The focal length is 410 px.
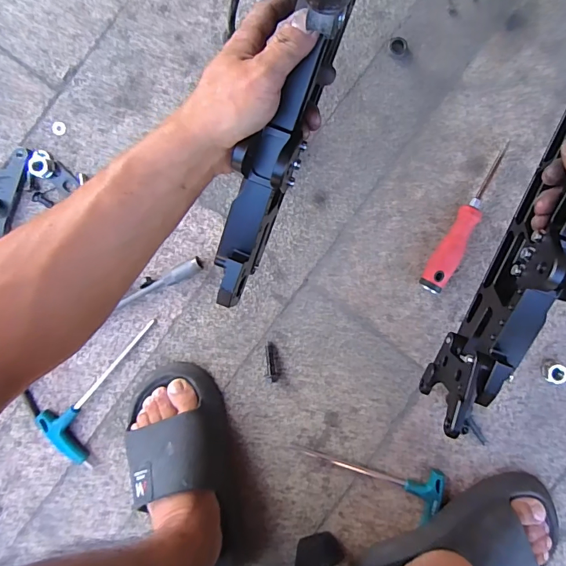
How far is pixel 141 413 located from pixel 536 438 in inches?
19.11

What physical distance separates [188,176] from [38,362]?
143 millimetres

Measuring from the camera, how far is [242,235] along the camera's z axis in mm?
329

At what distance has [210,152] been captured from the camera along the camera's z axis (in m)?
0.26

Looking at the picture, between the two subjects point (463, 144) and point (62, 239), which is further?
point (463, 144)

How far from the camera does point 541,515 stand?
0.49m

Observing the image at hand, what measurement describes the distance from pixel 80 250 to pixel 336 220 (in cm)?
32.4

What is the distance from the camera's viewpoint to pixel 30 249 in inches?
9.88

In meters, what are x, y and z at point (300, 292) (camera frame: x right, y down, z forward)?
(0.025, 0.008, 0.523)

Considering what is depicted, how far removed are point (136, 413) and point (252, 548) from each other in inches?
8.82

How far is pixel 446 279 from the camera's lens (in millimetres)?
475

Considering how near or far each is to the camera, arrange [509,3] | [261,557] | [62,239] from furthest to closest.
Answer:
[261,557], [509,3], [62,239]

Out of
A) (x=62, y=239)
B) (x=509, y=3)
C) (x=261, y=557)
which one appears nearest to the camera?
(x=62, y=239)

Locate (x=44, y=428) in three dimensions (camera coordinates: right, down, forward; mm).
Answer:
(-289, 172, 559)

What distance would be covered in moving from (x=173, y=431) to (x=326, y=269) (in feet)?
0.85

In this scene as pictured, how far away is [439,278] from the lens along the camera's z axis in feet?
1.55

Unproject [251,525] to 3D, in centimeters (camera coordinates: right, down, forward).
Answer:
(-3.5, 29.5, 56.1)

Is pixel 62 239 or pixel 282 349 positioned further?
pixel 282 349

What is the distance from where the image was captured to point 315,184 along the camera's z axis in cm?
50.4

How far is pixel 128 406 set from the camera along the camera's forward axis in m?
0.56

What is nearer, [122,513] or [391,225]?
[391,225]

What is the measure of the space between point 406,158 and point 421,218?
0.263ft

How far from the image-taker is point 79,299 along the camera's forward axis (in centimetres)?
26.8
